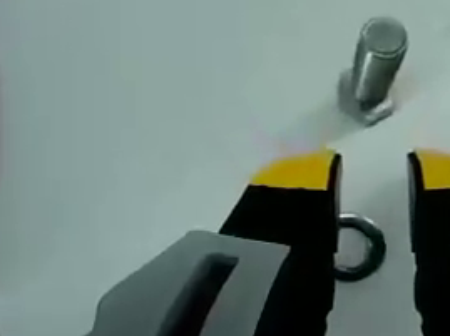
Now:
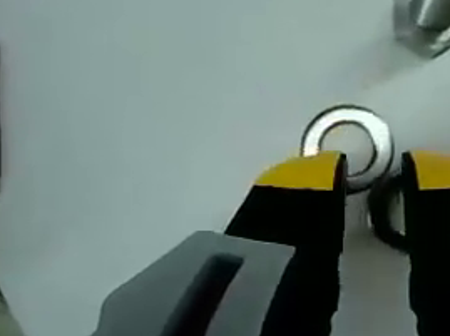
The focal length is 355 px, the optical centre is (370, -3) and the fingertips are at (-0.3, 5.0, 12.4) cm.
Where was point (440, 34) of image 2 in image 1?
[374, 107]
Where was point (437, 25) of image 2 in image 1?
[371, 101]
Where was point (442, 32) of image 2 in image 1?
[375, 106]
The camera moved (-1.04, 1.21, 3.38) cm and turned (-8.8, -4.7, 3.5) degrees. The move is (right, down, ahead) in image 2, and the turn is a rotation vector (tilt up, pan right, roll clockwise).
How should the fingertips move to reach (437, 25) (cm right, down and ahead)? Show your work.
Match in image 1: (371, 101)
Lens distortion: small
With the camera's turn undone = (371, 101) rotated by (8.8, 4.7, -3.5) degrees = (404, 43)
Disparity in x = 404 - 437 = -33 px
Pixels from centre = 404 - 370 = 34 px
Depth = (focal length · move right - pixels from centre · move ahead) / disparity = (355 · (-1.04) - 34 · 3.38) / (-33) = (-369.2 - 114.92) / (-33) = -484.12 / (-33) = 14.7 cm
Right of the camera = (x - centre x) · depth / focal length = (437 - 370) · 14.7 / 355 = 2.8 cm
Down from the camera = (y - centre y) · depth / focal length = (25 - (-3)) · 14.7 / 355 = 1.2 cm
From the fingertips = (right, down, depth) - fingertips = (2.8, 1.2, 14.7) - (-0.3, 5.0, 12.4) = (3.1, -3.8, 2.3) cm
Between the fingers? no
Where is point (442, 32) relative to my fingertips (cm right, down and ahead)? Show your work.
Match in image 1: (375, 106)
Lens distortion: small
With the camera's turn undone = (375, 106) rotated by (8.8, 4.7, -3.5) degrees = (408, 48)
Disparity in x = 408 - 442 = -34 px
Pixels from centre = 408 - 370 = 38 px
Depth = (focal length · move right - pixels from centre · move ahead) / disparity = (355 · (-1.04) - 38 · 3.38) / (-34) = (-369.2 - 128.44) / (-34) = -497.64 / (-34) = 14.6 cm
Right of the camera = (x - centre x) · depth / focal length = (442 - 370) · 14.6 / 355 = 3.0 cm
Down from the camera = (y - centre y) · depth / focal length = (32 - (-3)) · 14.6 / 355 = 1.4 cm
From the fingertips = (right, down, depth) - fingertips = (3.0, 1.4, 14.6) - (-0.3, 5.0, 12.4) = (3.3, -3.6, 2.2) cm
Between the fingers? no
